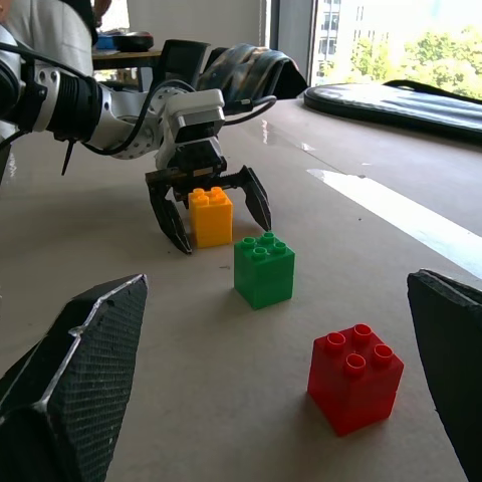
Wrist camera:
Question: Compared with the green cube at (x=265, y=269), does the red cube at (x=353, y=377) need the focus ring turned more toward infinity?
Answer: No.

Question: After a left-right mirror of this image, would the red cube at (x=353, y=377) sit in the right or left half?
Answer: Left.

Question: If this photo were rotated 90 degrees clockwise, would the red cube at (x=353, y=377) be above or below the green cube at (x=265, y=269)?
Answer: Below.

